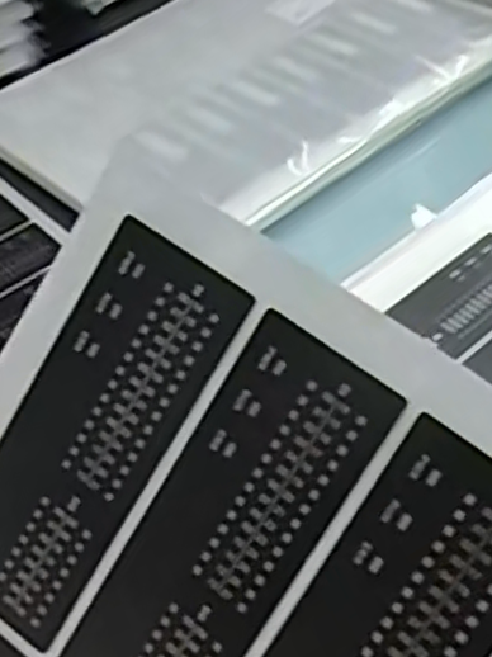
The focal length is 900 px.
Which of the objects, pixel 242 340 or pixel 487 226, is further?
pixel 487 226

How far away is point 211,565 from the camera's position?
0.18m

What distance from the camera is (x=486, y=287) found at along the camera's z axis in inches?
13.73

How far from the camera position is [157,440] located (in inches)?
7.63

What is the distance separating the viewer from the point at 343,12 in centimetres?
57.3

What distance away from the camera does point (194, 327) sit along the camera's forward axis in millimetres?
191

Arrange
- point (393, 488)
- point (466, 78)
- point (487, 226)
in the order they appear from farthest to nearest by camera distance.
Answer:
point (466, 78) > point (487, 226) > point (393, 488)

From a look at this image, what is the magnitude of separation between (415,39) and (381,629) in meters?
0.44

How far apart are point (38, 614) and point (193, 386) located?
0.210 ft

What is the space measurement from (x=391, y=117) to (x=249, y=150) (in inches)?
3.15

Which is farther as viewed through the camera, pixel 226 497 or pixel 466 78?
pixel 466 78

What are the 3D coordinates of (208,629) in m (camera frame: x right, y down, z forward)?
(-0.008, 0.062, 0.184)

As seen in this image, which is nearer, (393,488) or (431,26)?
(393,488)

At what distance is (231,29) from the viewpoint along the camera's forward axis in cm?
56.2

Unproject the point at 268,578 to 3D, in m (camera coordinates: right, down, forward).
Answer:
(0.004, 0.051, 0.180)

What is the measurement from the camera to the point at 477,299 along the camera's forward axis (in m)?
0.34

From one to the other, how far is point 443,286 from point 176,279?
0.19 m

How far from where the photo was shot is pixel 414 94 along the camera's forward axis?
0.49m

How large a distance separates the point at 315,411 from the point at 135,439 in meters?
0.04

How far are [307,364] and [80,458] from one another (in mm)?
57

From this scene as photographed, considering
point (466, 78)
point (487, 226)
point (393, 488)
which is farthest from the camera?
point (466, 78)

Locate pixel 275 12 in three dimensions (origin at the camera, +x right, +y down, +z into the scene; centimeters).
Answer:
(1.9, -19.4, 56.7)

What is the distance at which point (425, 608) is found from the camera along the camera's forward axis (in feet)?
0.53
